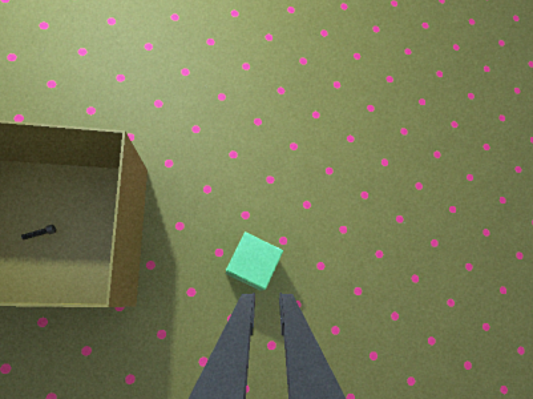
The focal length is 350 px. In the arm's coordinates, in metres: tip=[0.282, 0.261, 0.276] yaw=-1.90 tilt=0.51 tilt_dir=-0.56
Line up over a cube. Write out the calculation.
Cube: at (254, 262)
Going straight down, the gripper lands at: (239, 301)
Offset right in the image ≈ 0.013 m
Offset up in the image ≈ 0.037 m
Image right, in the arm's axes = (cos(yaw), sin(yaw)) = (cos(-1.90), sin(-1.90)) = (-0.323, -0.946)
Image up, in the arm's axes = (-sin(yaw), cos(yaw)) = (0.946, -0.323)
Move = offset right × image right + offset up × image up = 0.013 × (-0.323, -0.946) + 0.037 × (0.946, -0.323) = (0.031, -0.024) m
New position = tip + move = (0.282, 0.261) + (0.031, -0.024) = (0.313, 0.237) m
Distance to move = √(0.031² + (-0.024)²) = 0.039 m
Lined up to begin with (within 0.02 m)? 0.039 ≥ 0.02, so no
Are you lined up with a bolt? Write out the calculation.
Bolt: at (40, 232)
Going straight down, the gripper lands at: (239, 301)
Offset right in the image ≈ -0.200 m
Offset up in the image ≈ 0.070 m
Image right, in the arm's axes = (cos(yaw), sin(yaw)) = (cos(-1.90), sin(-1.90)) = (-0.323, -0.946)
Image up, in the arm's axes = (-sin(yaw), cos(yaw)) = (0.946, -0.323)
Move = offset right × image right + offset up × image up = -0.200 × (-0.323, -0.946) + 0.070 × (0.946, -0.323) = (0.131, 0.167) m
New position = tip + move = (0.282, 0.261) + (0.131, 0.167) = (0.413, 0.428) m
Distance to move = √(0.131² + 0.167²) = 0.212 m
Lined up (within 0.02 m)? 0.212 ≥ 0.02, so no
